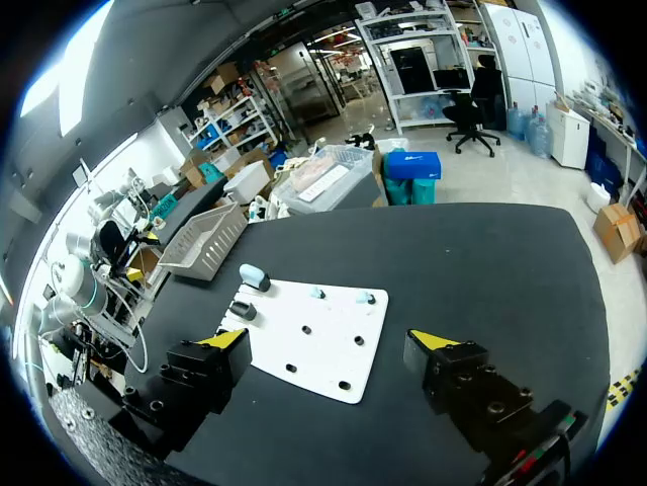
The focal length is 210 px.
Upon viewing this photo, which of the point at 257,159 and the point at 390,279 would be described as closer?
the point at 390,279

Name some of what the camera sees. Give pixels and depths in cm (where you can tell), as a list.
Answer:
- grey slatted basket [206, 239]
- board [314, 340]: 27.8 cm

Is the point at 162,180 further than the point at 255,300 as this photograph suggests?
Yes

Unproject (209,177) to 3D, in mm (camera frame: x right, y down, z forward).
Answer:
(-1809, -1170, 2756)

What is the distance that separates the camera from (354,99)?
4.296 m

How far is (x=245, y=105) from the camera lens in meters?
2.852

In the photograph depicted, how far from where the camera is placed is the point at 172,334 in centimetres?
42.5

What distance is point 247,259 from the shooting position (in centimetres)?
49.2

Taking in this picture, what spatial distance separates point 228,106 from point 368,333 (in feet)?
13.235

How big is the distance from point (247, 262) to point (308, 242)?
167mm

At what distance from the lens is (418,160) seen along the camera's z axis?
43.44 inches

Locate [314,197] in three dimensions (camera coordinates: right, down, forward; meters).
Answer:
(-0.050, -0.213, 0.788)

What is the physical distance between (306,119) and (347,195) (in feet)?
16.452

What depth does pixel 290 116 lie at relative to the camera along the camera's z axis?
3.213 meters

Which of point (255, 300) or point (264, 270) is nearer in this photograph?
point (255, 300)

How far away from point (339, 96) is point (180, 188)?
13.782 ft

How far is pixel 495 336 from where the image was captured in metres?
0.184

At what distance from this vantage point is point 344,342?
0.261 meters
